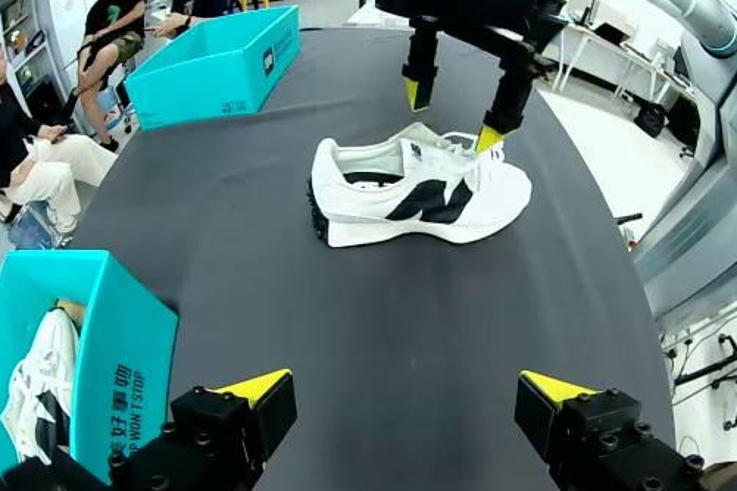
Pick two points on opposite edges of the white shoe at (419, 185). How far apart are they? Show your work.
Physical span ~ 12.8 cm
Edges: (418, 124), (421, 232)
Span in the image = sqrt((421 - 418)**2 + (232 - 124)**2) = 108 px
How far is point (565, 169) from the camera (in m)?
0.517
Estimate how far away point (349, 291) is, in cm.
33.6
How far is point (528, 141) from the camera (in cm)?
54.4
